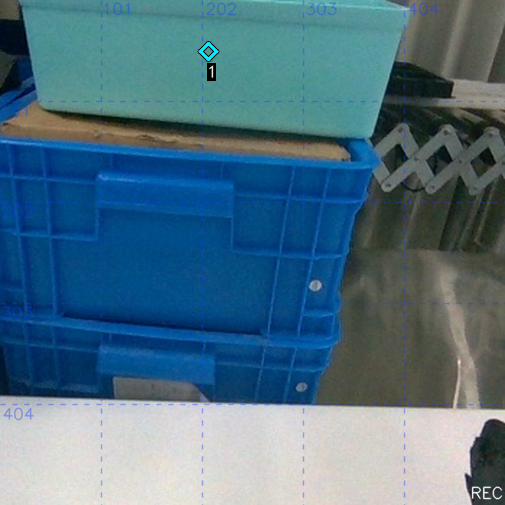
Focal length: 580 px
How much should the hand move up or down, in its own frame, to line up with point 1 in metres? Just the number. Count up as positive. +0.015
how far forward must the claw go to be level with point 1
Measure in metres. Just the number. 0.425
